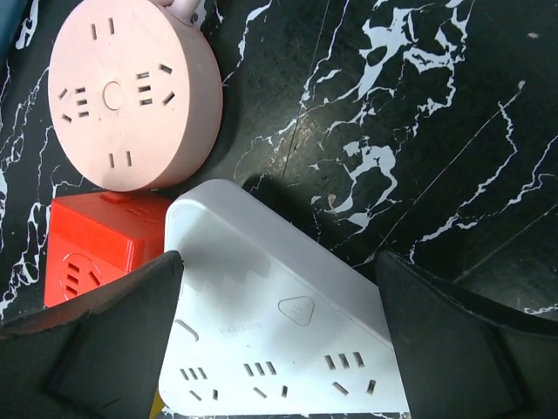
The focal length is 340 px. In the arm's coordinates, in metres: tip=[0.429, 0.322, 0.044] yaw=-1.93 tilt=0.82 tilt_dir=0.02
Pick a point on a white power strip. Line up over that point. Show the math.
White power strip: pixel (280, 332)
Where the gripper would land: (278, 257)
Offset right in the picture ≈ 0.003 m
Offset up in the picture ≈ -0.032 m
Picture right, in the arm's axes = (cos(yaw), sin(yaw)) = (cos(-1.93), sin(-1.93)) = (-0.352, -0.936)
Picture up, in the arm's axes = (-sin(yaw), cos(yaw)) = (0.936, -0.352)
Move = offset right × picture right + offset up × picture up = 0.003 × (-0.352, -0.936) + (-0.032) × (0.936, -0.352) = (-0.031, 0.008) m
Target = tip + move = (0.429, 0.322) + (-0.031, 0.008) = (0.398, 0.330) m
Length of the move = √((-0.031)² + 0.008²) = 0.032 m
Lined up already (within 0.02 m)? 0.032 ≥ 0.02, so no
